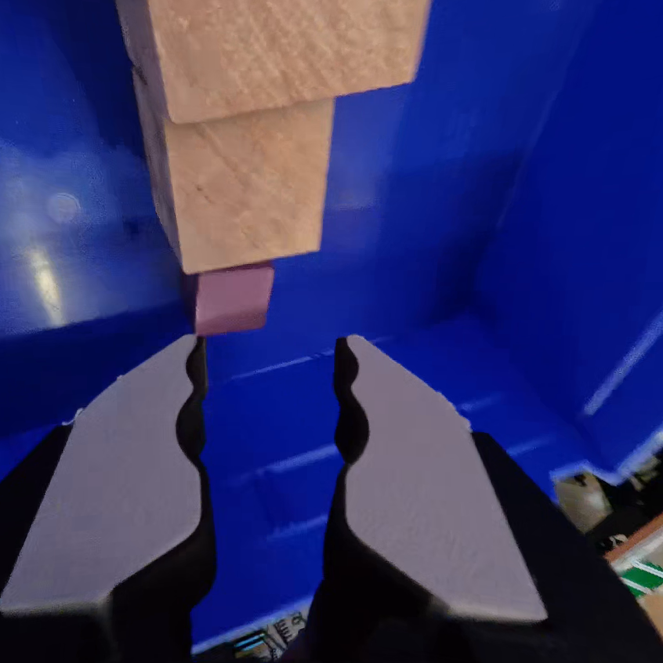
further back: the spot at column 287, row 119 or the spot at column 305, row 248: the spot at column 305, row 248
the spot at column 305, row 248 to the spot at column 104, row 338 dist: 9.0 centimetres
the spot at column 104, row 338 camera distance: 16.7 centimetres
deeper object, the spot at column 38, row 594 vs the spot at column 537, row 421: the spot at column 537, row 421
the spot at column 62, row 146 depth: 12.4 centimetres
